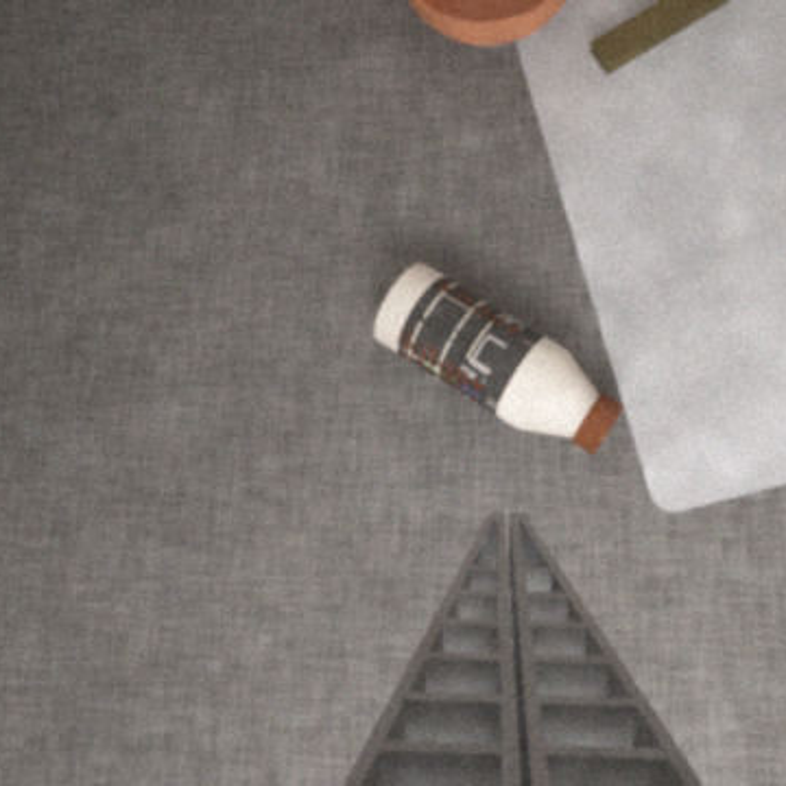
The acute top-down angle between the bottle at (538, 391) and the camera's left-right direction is 35 deg.
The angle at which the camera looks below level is 74 deg.
